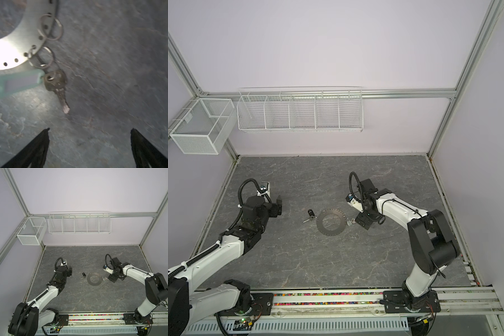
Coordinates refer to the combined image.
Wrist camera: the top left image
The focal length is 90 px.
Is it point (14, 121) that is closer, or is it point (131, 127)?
point (14, 121)

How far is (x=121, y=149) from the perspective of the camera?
15.5 cm

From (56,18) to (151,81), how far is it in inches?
5.66

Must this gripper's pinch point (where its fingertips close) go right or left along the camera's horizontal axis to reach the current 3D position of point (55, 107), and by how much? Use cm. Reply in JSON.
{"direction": "left", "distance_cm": 4.0}

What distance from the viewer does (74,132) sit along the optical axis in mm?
136

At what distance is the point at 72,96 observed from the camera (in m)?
0.122

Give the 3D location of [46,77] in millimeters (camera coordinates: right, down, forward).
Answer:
(-44, -7, 113)

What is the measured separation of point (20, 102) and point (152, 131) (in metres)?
0.201

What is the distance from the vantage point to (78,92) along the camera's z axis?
122 millimetres

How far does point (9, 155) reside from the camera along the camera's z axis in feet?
0.437

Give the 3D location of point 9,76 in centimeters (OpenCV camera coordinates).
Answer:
(-8.1, -0.8, 10.7)

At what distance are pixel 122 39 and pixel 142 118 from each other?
116 millimetres

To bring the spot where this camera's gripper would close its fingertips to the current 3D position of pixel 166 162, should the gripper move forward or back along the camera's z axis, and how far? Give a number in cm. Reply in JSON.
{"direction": "back", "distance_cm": 4.0}

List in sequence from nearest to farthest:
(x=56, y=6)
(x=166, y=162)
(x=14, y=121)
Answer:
(x=166, y=162) → (x=56, y=6) → (x=14, y=121)

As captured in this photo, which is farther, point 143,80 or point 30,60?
point 143,80

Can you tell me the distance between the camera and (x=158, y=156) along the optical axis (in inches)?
2.35

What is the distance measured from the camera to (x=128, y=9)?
103 millimetres

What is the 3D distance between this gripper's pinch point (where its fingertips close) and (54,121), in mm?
55

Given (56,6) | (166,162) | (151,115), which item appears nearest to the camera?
(166,162)

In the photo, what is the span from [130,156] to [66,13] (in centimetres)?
22.1

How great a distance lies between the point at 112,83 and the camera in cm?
12.4

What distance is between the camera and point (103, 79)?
121mm

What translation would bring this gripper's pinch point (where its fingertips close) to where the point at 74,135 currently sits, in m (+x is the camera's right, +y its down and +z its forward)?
(-0.017, 0.021, 0.042)

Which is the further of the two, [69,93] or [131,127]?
[131,127]

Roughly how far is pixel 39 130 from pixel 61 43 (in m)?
0.107

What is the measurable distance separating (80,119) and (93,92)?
0.131 ft

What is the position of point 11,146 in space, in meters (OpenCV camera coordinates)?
(-0.093, 0.075, 0.130)
